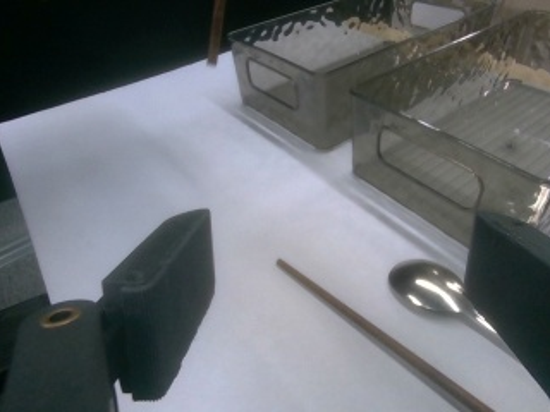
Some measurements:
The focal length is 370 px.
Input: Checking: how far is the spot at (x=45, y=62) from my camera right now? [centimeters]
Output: 107.5
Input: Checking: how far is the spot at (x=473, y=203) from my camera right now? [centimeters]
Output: 22.4
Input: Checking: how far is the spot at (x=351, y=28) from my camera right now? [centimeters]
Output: 48.6
